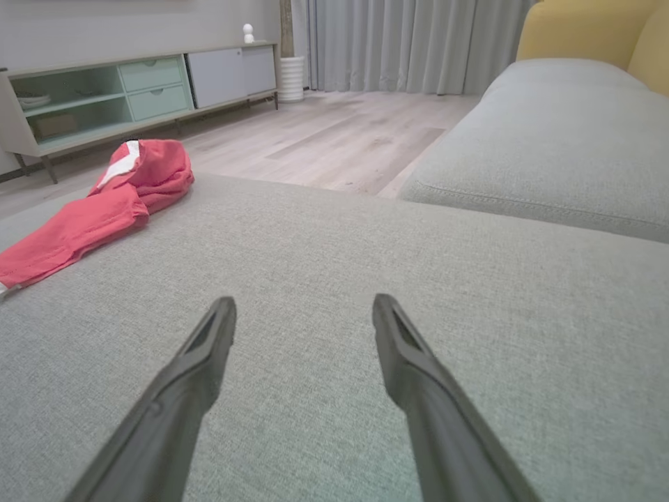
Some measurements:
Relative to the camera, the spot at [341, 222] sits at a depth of 0.3 m.
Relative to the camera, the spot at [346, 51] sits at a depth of 3.6 m.
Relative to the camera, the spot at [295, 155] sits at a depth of 1.9 m.
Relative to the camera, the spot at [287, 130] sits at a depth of 2.4 m.
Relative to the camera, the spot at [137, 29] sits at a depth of 2.2 m.
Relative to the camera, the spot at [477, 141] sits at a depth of 0.7 m.
